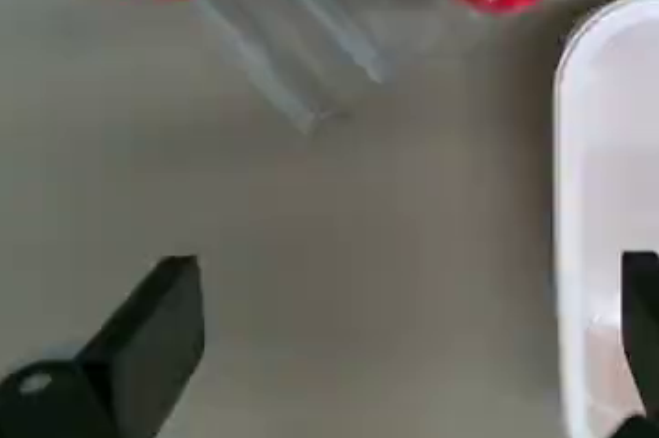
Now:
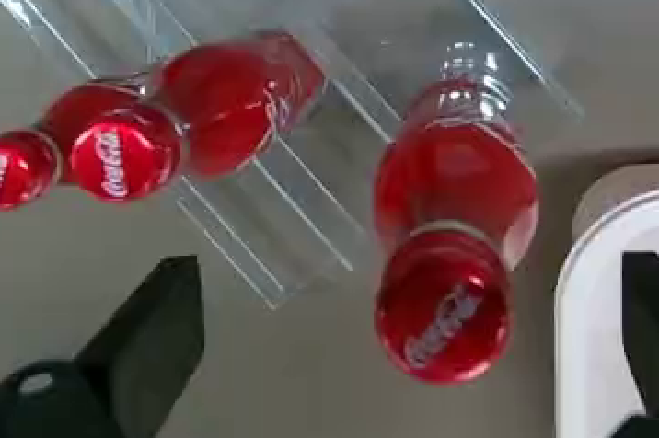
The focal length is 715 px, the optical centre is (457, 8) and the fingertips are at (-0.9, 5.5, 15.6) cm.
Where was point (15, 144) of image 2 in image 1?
out of view
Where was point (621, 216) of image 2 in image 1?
[610, 13]
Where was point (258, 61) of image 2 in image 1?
out of view
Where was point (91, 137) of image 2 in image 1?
out of view
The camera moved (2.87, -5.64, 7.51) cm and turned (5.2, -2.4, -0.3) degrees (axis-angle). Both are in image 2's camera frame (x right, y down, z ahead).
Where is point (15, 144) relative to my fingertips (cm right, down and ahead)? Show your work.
Match in image 1: out of view, so can't triangulate
Depth ≈ 27.8 cm
Right of the camera ≈ -17.4 cm
Down from the camera ≈ 5.3 cm
From the fingertips = (right, down, depth) - fingertips = (-17.4, 5.3, 27.8) - (-0.9, 5.5, 15.6) = (-16.5, -0.2, 12.2) cm
Between the fingers? no
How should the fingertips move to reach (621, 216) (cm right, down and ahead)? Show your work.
Match in image 1: (610, 13)
Lens distortion: small
Corrected for the turn = (610, 13) rotated by (-5.2, 2.4, 0.3) degrees = (642, 79)
Parallax in y = 79 - 216 = -137 px
Pixels from centre = 79 - 8 = 71 px
Depth = (focal length * move down - pixels from centre * move ahead) / parallax = (715 * (-5.64) - 71 * 7.51) / (-137) = (-4032.6 - 533.21) / (-137) = -4565.81 / (-137) = 33.3 cm
Right of the camera = (x - centre x) * depth / focal length = (621 - 457) * 33.3 / 715 = 7.6 cm
Down from the camera = (y - centre y) * depth / focal length = (216 - 8) * 33.3 / 715 = 9.7 cm
From the fingertips = (right, down, depth) - fingertips = (7.6, 9.7, 33.3) - (-0.9, 5.5, 15.6) = (8.5, 4.2, 17.7) cm
Between the fingers? no
